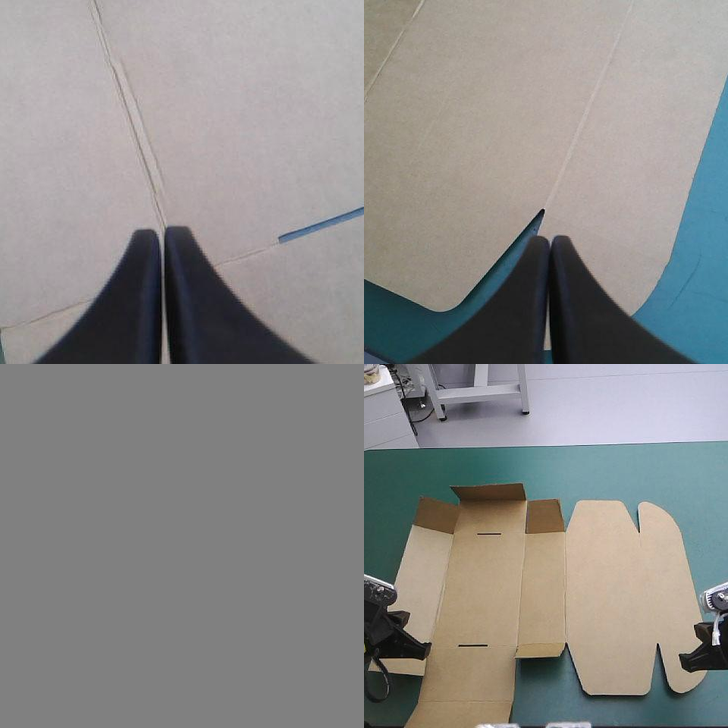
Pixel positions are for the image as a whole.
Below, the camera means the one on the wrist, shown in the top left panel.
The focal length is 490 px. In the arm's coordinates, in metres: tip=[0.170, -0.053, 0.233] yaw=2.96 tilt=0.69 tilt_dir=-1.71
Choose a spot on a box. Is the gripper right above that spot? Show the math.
Box: at (240, 69)
Where the gripper would land: (173, 286)
Error right in the picture ≈ 0.047 m
Error up in the picture ≈ 0.128 m
Picture right, in the arm's axes = (cos(yaw), sin(yaw)) = (cos(2.96), sin(2.96)) = (-0.984, 0.181)
Picture up, in the arm's axes = (-sin(yaw), cos(yaw)) = (-0.181, -0.984)
Move = error right × picture right + error up × picture up = 0.047 × (-0.984, 0.181) + 0.128 × (-0.181, -0.984) = (-0.069, -0.117) m
Goal = tip + move = (0.170, -0.053) + (-0.069, -0.117) = (0.101, -0.170) m
Distance to move = √((-0.069)² + (-0.117)²) = 0.136 m
Lined up (within 0.02 m)? 0.136 ≥ 0.02, so no
